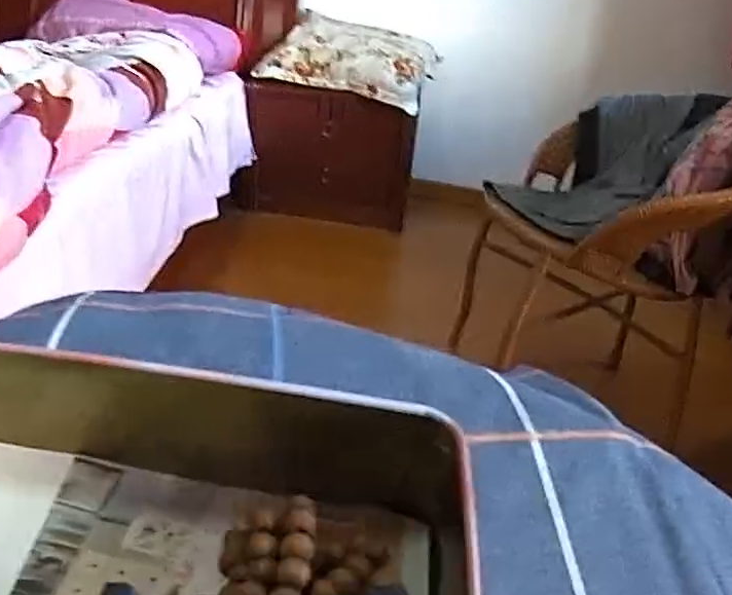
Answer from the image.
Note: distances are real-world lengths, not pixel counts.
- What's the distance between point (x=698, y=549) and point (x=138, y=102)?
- About 125.8 cm.
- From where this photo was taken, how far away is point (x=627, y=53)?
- Approximately 209.4 cm.
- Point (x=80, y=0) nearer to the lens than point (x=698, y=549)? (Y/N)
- N
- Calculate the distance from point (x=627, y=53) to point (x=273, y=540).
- roughly 242.1 cm
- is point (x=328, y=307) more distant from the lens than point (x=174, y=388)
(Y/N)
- Y
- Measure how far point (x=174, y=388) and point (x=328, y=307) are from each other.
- Around 141.1 cm, point to point.
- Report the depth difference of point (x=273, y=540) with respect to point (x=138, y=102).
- That's about -106.0 cm.
